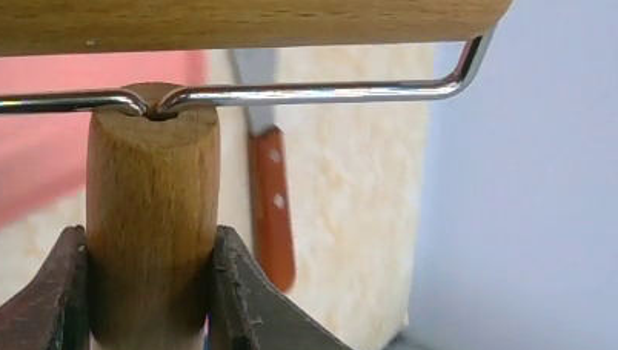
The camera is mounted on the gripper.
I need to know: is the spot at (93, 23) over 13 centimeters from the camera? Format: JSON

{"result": false}

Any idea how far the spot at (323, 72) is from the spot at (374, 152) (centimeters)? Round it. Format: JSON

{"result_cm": 12}

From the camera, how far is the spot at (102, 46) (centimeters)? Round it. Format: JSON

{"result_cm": 9}

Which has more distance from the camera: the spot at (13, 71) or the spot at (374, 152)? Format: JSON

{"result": "spot at (374, 152)"}

